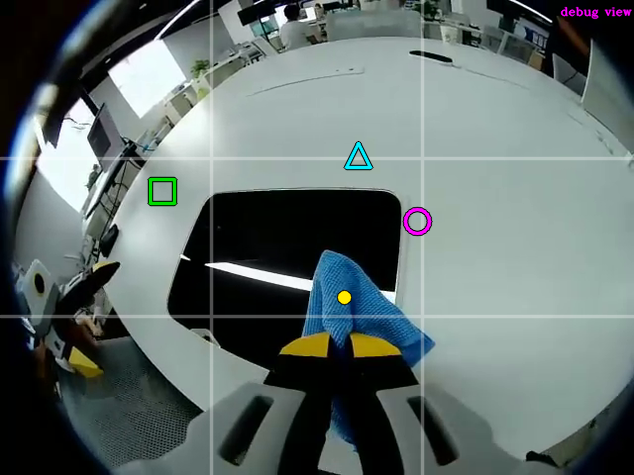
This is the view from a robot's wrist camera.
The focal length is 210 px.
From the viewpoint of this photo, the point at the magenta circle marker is 15.4 centimeters away.
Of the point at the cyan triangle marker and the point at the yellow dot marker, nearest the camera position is the point at the yellow dot marker.
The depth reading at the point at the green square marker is 30.9 centimeters.
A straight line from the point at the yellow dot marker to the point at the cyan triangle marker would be 15.5 centimeters long.
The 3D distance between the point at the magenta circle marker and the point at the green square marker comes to 43.5 centimeters.
